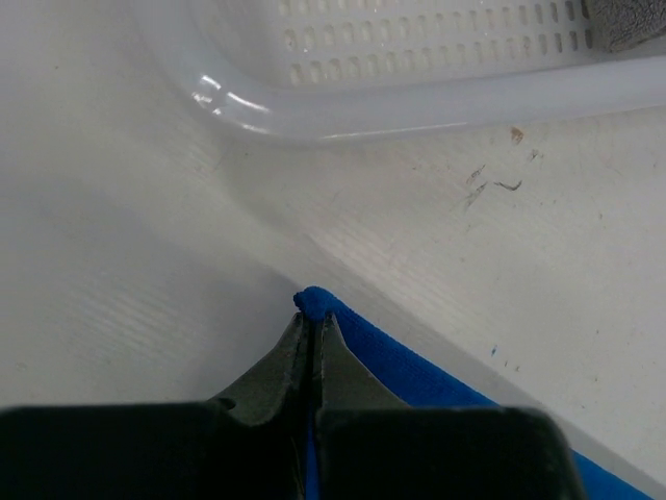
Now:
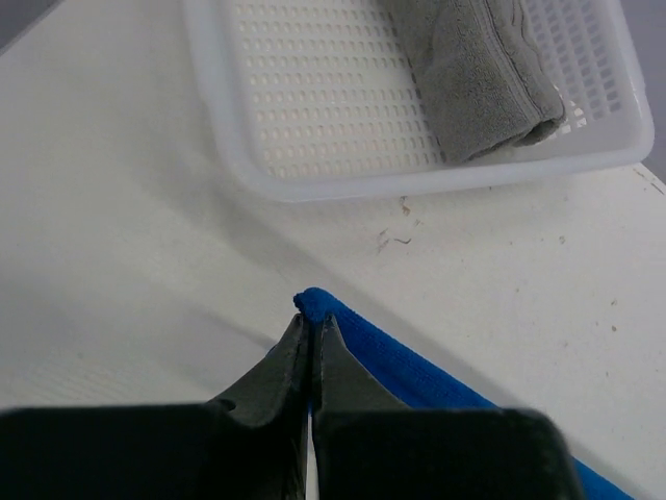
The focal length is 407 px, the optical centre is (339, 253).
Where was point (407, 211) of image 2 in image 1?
[518, 137]
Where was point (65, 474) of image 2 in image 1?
on the gripper
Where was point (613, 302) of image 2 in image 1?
out of view
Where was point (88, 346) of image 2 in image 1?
[30, 351]
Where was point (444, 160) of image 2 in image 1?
[590, 46]
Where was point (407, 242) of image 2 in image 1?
[515, 187]
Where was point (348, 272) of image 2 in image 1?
[417, 237]
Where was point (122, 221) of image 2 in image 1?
[62, 161]
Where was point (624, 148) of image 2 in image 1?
out of view
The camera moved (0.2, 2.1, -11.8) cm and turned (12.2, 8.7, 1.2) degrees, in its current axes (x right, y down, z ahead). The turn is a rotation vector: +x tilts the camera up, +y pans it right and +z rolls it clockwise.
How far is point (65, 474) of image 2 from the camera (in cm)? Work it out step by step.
Match in image 1: it moves with the camera, so can't triangulate
Estimated depth ≈ 3.0 cm
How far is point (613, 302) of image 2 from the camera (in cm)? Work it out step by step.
Match in image 1: out of view, so can't triangulate
Estimated depth ≈ 42.2 cm
